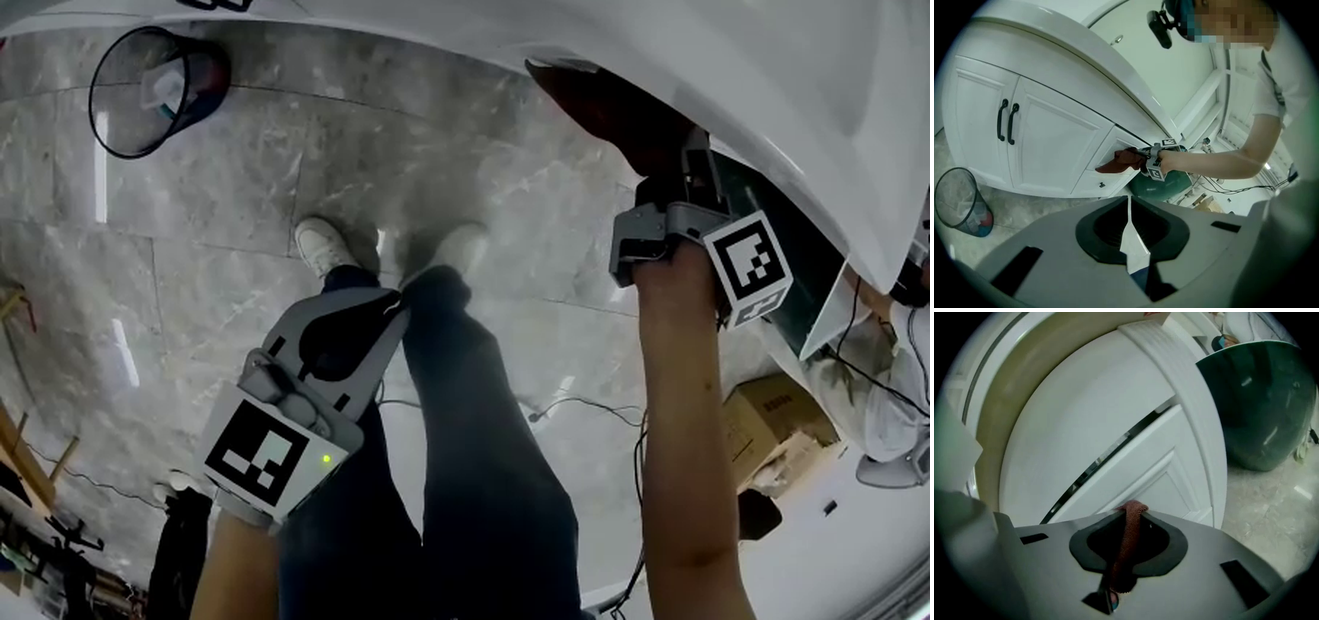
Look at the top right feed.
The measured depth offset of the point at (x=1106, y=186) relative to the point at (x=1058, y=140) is 29.2 cm.
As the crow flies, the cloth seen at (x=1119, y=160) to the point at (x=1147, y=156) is 11.8 cm.
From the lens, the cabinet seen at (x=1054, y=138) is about 22.0 cm away.
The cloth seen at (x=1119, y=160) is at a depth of 38.6 cm.
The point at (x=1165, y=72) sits 77.7 cm from the camera.
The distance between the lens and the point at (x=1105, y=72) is 16.0 cm.
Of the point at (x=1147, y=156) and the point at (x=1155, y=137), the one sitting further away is the point at (x=1155, y=137).
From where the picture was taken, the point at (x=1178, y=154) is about 27.3 cm away.
